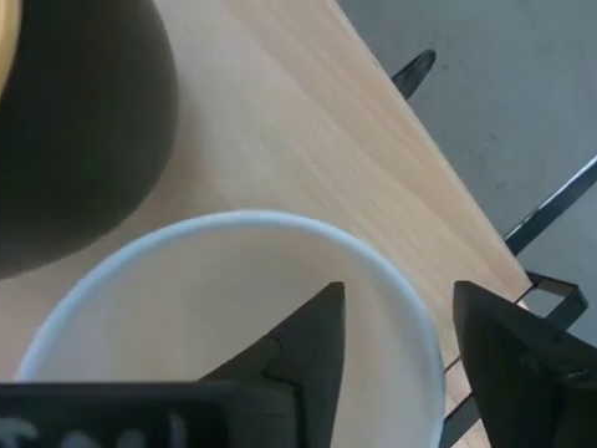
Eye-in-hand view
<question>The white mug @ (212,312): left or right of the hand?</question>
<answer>left</answer>
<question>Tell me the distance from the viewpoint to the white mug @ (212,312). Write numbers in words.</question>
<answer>sixteen centimetres</answer>
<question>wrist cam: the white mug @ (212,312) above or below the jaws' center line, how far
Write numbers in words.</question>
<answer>down by three centimetres</answer>
